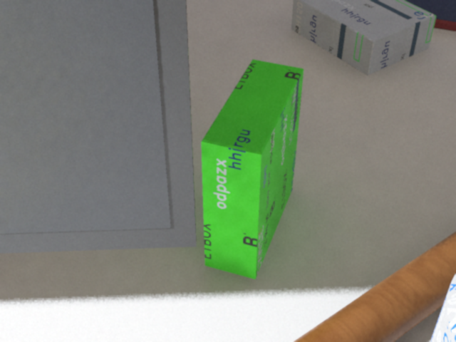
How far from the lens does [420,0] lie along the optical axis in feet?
1.820

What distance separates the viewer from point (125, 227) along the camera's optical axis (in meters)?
0.234

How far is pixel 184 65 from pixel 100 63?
0.080 feet

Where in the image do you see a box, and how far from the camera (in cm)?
(365, 30), 47.0 cm

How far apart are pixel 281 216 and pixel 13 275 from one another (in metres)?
0.148

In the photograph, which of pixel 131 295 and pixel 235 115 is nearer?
pixel 235 115

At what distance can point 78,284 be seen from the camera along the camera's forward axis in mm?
327

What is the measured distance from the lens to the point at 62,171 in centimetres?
21.5

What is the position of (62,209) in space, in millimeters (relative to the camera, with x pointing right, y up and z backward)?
(-58, -13, -226)

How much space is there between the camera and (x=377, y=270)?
1.099 ft

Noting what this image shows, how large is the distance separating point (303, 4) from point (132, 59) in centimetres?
34.3

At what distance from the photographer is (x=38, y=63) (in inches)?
7.39

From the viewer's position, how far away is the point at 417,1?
553 millimetres

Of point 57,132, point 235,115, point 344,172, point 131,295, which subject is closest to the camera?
point 57,132

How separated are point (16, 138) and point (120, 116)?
0.034 m

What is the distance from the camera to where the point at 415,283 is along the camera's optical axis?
0.296 meters

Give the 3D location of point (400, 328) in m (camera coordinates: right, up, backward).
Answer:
(0.077, -0.070, -0.287)

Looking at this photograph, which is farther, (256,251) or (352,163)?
(352,163)
